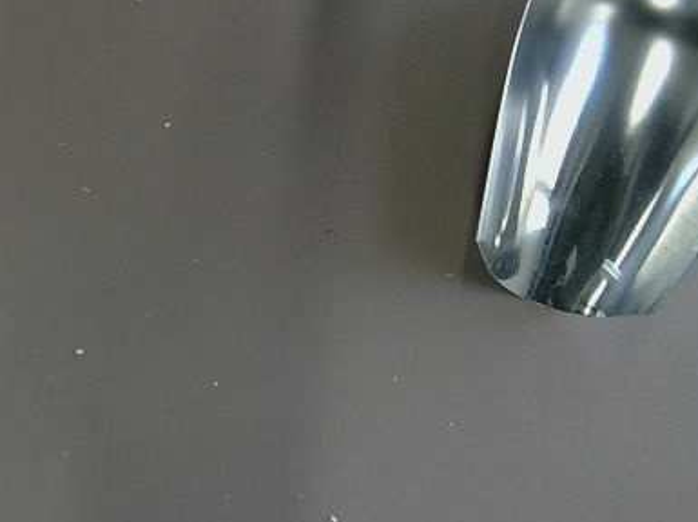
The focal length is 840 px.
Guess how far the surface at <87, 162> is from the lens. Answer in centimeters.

Estimated at 32.5cm.

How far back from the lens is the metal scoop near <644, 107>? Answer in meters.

It's roughly 0.301m from the lens.

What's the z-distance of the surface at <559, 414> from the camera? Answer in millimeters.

325mm.

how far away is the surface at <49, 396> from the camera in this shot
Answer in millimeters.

The depth is 325mm.

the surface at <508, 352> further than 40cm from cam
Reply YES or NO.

NO

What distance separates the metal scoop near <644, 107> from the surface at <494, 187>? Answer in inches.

Just about 2.4in.

